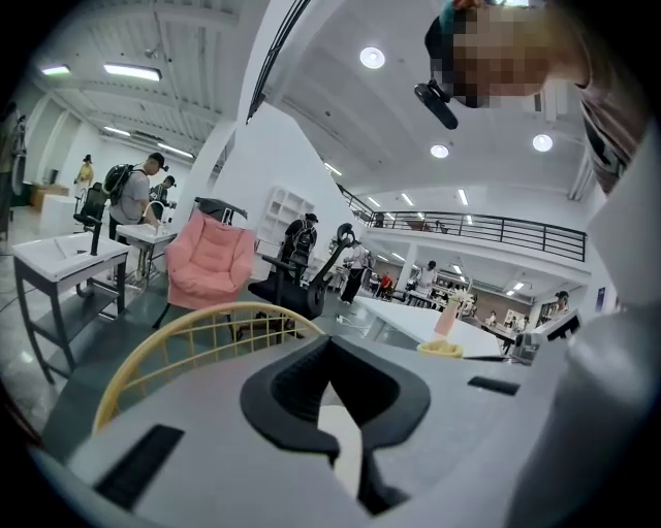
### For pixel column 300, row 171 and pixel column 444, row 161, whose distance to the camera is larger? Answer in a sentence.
Of pixel column 300, row 171 and pixel column 444, row 161, the more distant from the viewpoint is pixel column 444, row 161.

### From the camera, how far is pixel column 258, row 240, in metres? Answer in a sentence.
From the lens, pixel column 258, row 240 is about 2.66 metres away.

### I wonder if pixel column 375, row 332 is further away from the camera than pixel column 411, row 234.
No

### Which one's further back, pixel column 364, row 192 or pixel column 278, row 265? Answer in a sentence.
As for pixel column 364, row 192 and pixel column 278, row 265, the farther away is pixel column 364, row 192.

